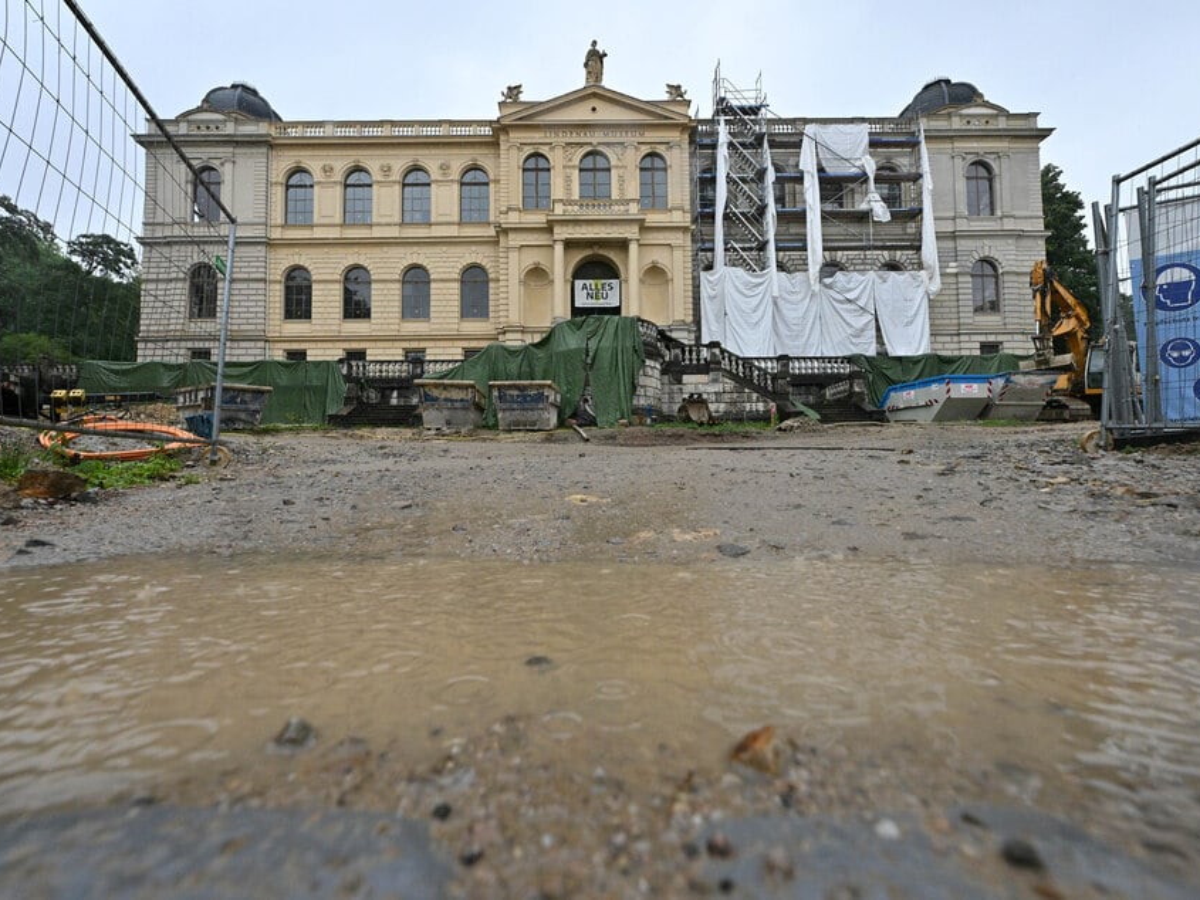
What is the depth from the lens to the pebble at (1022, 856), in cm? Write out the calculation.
Edge pixels: (999, 848), (1044, 860)
True span across the view ≈ 5.5 cm
Span in pixels = √((1044 - 999)² + (860 - 848)²) = 47 px
Focal length ≈ 600 px
Depth = focal length × true span / span in pixels = 600 × 5.5 / 47 = 70.2 cm
